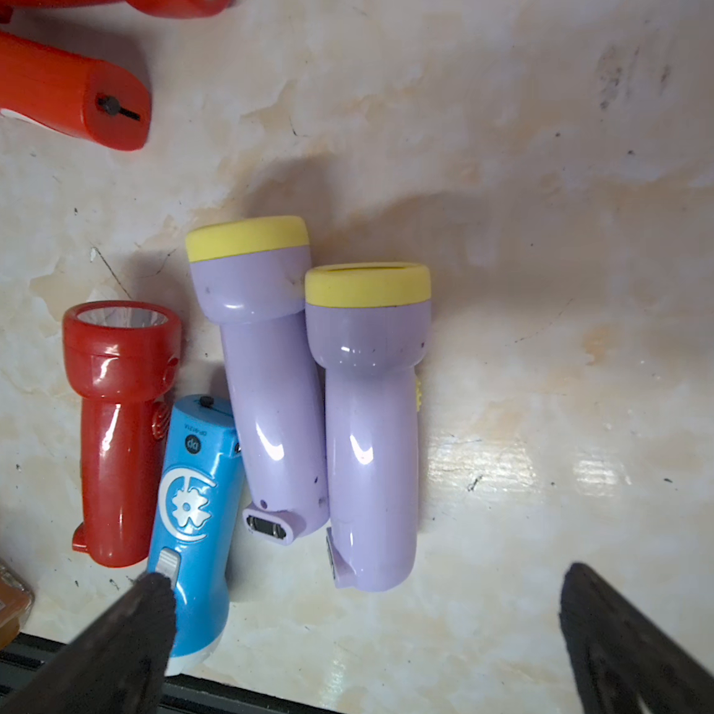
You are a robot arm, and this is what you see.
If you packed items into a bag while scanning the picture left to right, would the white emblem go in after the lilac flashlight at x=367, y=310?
no
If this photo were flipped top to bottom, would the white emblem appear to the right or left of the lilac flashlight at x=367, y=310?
left
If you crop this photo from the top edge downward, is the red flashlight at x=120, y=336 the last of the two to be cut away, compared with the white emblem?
no
